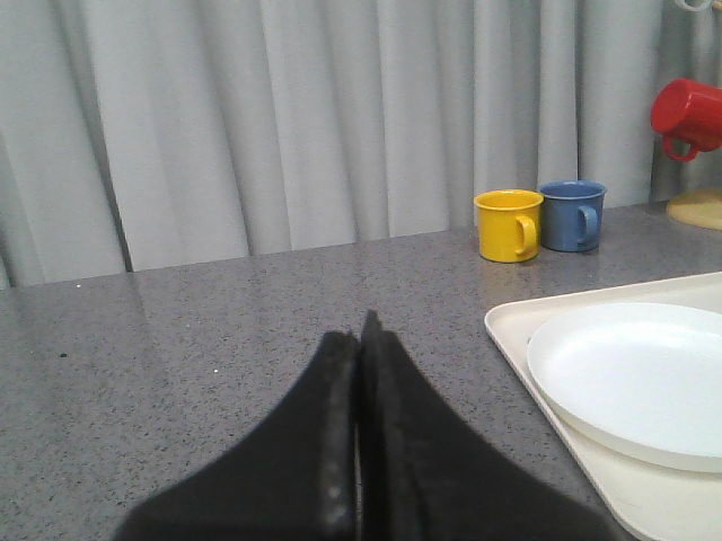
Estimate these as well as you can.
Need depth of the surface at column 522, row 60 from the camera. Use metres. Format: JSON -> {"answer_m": 0.729}
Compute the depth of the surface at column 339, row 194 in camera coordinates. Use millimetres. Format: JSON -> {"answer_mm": 746}
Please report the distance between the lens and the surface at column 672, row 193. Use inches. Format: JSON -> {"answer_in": 32.5}
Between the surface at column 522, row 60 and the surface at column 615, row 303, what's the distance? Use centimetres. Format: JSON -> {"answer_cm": 37.9}
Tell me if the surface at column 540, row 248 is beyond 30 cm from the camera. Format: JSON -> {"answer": true}
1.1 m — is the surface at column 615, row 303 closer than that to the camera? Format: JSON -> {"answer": true}
